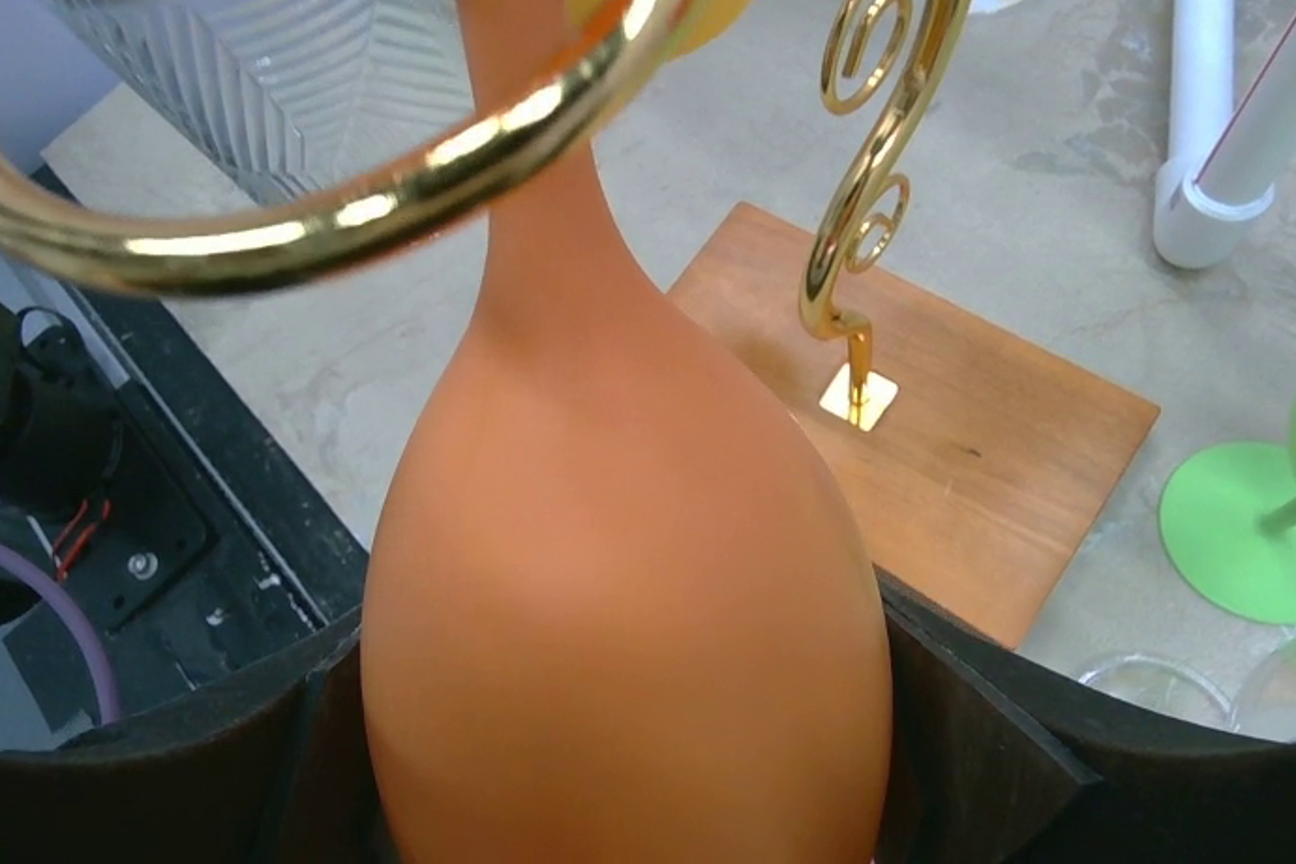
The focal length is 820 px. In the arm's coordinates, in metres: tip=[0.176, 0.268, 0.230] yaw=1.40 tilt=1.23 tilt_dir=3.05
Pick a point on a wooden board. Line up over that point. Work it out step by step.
Wooden board: at (979, 478)
Where the gripper would land: (644, 569)
Gap right in the picture ≈ 0.097 m
Gap up in the picture ≈ 0.078 m
Picture right, in the arm's axes = (cos(yaw), sin(yaw)) = (cos(1.40), sin(1.40)) = (0.170, 0.985)
Picture up, in the arm's axes = (-sin(yaw), cos(yaw)) = (-0.985, 0.170)
Move = gap right × picture right + gap up × picture up = 0.097 × (0.170, 0.985) + 0.078 × (-0.985, 0.170) = (-0.060, 0.109) m
Target = tip + move = (0.176, 0.268) + (-0.060, 0.109) = (0.116, 0.377) m
Distance to move = √((-0.060)² + 0.109²) = 0.124 m
Lined up before the move (within 0.02 m)? 0.124 ≥ 0.02, so no
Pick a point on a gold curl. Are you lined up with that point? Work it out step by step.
Gold curl: at (858, 29)
Where the gripper would land: (644, 569)
Gap right in the picture ≈ 0.049 m
Gap up in the picture ≈ 0.107 m
Picture right, in the arm's axes = (cos(yaw), sin(yaw)) = (cos(1.40), sin(1.40)) = (0.170, 0.985)
Picture up, in the arm's axes = (-sin(yaw), cos(yaw)) = (-0.985, 0.170)
Move = gap right × picture right + gap up × picture up = 0.049 × (0.170, 0.985) + 0.107 × (-0.985, 0.170) = (-0.097, 0.066) m
Target = tip + move = (0.176, 0.268) + (-0.097, 0.066) = (0.079, 0.334) m
Distance to move = √((-0.097)² + 0.066²) = 0.117 m
Lined up (within 0.02 m)? 0.117 ≥ 0.02, so no
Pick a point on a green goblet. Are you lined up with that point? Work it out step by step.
Green goblet: at (1278, 512)
Where the gripper would land: (644, 569)
Gap right in the picture ≈ 0.205 m
Gap up in the picture ≈ 0.057 m
Picture right, in the arm's axes = (cos(yaw), sin(yaw)) = (cos(1.40), sin(1.40)) = (0.170, 0.985)
Picture up, in the arm's axes = (-sin(yaw), cos(yaw)) = (-0.985, 0.170)
Move = gap right × picture right + gap up × picture up = 0.205 × (0.170, 0.985) + 0.057 × (-0.985, 0.170) = (-0.021, 0.212) m
Target = tip + move = (0.176, 0.268) + (-0.021, 0.212) = (0.155, 0.480) m
Distance to move = √((-0.021)² + 0.212²) = 0.213 m
Lined up (within 0.02 m)? 0.213 ≥ 0.02, so no
